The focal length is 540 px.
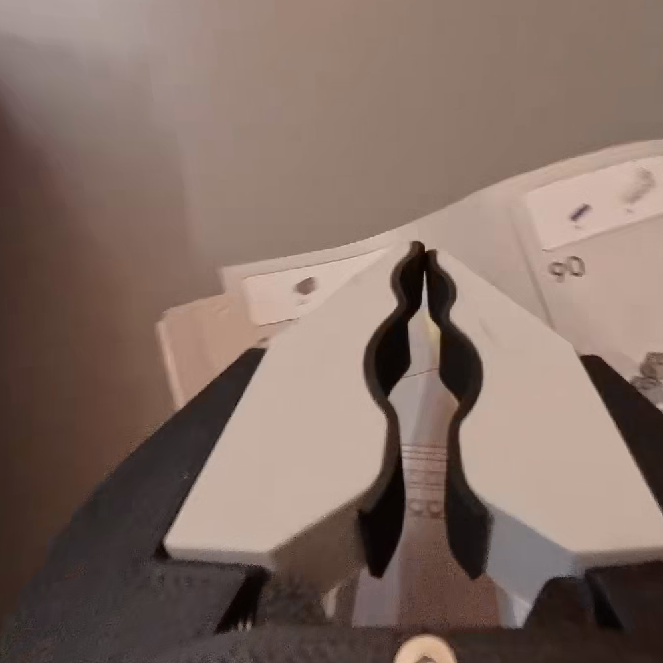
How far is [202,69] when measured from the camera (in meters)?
0.207

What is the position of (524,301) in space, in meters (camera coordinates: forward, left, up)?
(0.157, -0.061, 0.010)

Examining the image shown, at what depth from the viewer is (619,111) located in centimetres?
19.8

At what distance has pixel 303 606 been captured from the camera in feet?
0.201

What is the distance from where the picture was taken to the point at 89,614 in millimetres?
66

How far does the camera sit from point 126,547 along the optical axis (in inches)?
2.83

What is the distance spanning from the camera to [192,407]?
91mm

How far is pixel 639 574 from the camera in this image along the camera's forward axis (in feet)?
0.190

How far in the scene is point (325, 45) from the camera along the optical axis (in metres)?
0.210

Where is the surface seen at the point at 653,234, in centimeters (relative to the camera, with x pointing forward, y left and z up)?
(14.7, -9.9, 3.0)

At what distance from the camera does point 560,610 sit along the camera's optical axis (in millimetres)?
56
